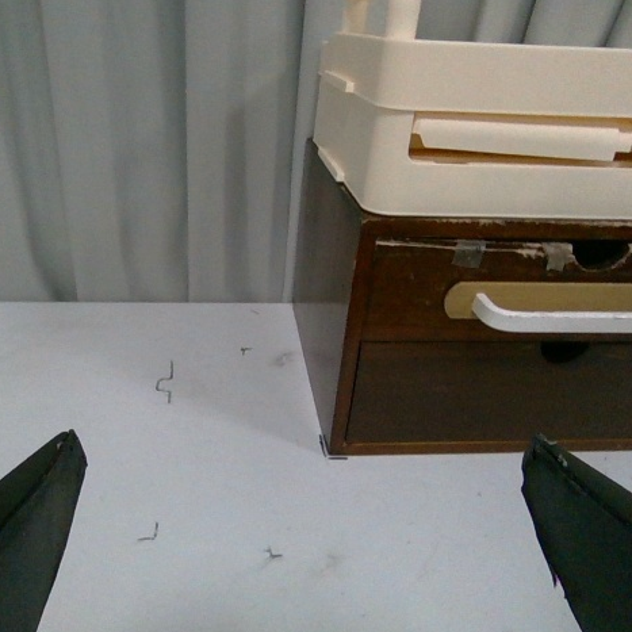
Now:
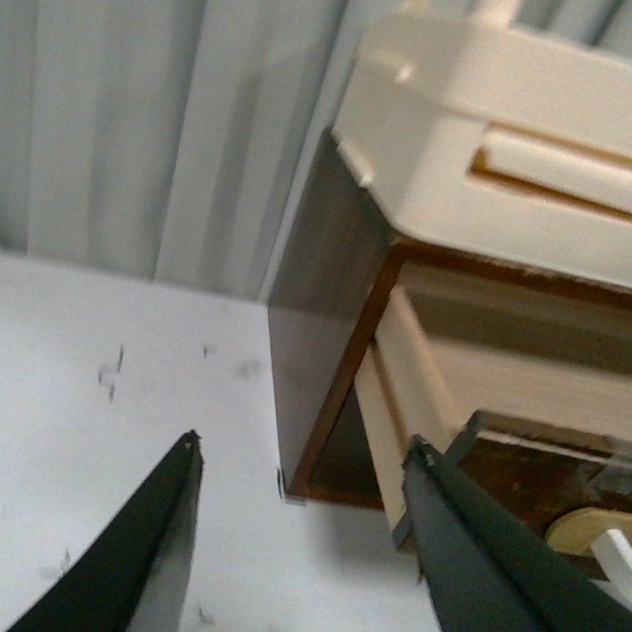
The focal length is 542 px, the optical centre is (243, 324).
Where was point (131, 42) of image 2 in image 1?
[132, 105]
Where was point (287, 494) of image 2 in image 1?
[330, 454]
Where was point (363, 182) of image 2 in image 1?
[339, 177]
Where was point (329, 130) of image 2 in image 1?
[310, 141]
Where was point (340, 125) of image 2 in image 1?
[316, 135]
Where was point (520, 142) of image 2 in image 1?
[444, 122]
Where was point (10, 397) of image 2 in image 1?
[87, 414]
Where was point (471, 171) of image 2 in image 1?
[412, 152]
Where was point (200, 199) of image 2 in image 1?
[215, 222]
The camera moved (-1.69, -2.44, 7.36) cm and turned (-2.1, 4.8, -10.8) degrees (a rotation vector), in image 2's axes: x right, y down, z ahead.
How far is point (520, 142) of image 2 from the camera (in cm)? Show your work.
In image 1: (444, 122)
Lens distortion: small
With the camera's turn undone = (444, 122) rotated by (2.1, -4.8, 10.8) degrees = (431, 142)
Shift in x = 431 - 520 = -89 px
Pixels from centre = 431 - 243 = 188 px
Depth = (focal length × move right - pixels from centre × move ahead) / shift = (542 × (-1.69) - 188 × 7.36) / (-89) = (-915.98 - 1383.68) / (-89) = -2299.66 / (-89) = 25.8 cm
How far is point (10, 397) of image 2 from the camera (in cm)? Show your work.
In image 1: (87, 414)
Lens distortion: small
With the camera's turn undone = (87, 414) rotated by (2.1, -4.8, 10.8) degrees = (25, 360)
Shift in y = 360 - 397 = -37 px
Pixels from centre = 360 - 324 = 36 px
Depth = (focal length × move down - pixels from centre × move ahead) / shift = (542 × (-2.44) - 36 × 7.36) / (-37) = (-1322.48 - 264.96) / (-37) = -1587.44 / (-37) = 42.9 cm
